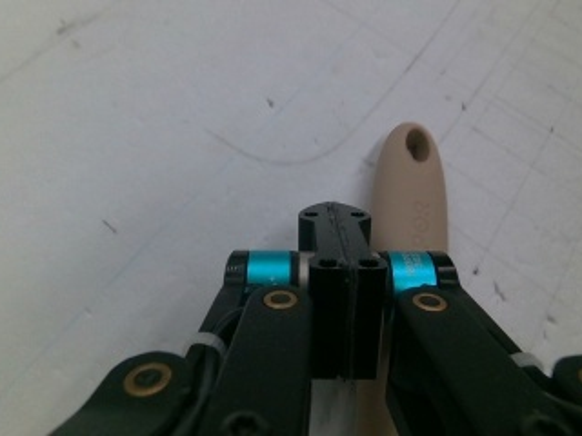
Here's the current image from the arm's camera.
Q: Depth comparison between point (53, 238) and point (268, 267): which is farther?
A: Point (53, 238).
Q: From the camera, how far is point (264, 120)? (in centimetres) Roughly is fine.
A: 13 centimeters.
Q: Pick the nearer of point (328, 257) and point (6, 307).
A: Point (328, 257).
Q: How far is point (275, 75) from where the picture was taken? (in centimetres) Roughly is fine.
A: 14 centimeters.
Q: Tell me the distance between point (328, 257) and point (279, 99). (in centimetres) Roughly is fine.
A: 8 centimeters.
